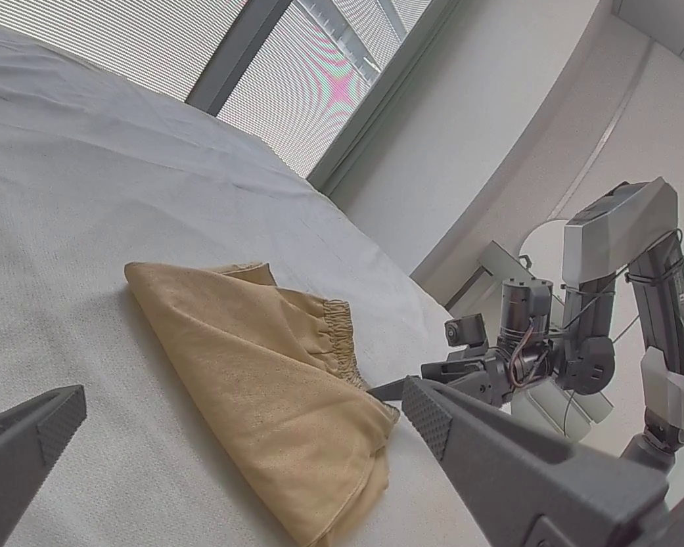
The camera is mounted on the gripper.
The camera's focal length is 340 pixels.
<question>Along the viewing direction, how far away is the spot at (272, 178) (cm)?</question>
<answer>100.2 cm</answer>
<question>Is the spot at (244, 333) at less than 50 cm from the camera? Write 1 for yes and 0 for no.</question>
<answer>1</answer>
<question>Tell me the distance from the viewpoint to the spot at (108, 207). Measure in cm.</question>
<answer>31.0 cm</answer>
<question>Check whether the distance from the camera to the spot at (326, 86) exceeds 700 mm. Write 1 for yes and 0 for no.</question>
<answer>1</answer>
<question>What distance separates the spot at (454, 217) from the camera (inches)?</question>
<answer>80.2 in</answer>
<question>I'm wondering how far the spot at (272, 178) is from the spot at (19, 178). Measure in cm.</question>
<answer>81.2 cm</answer>
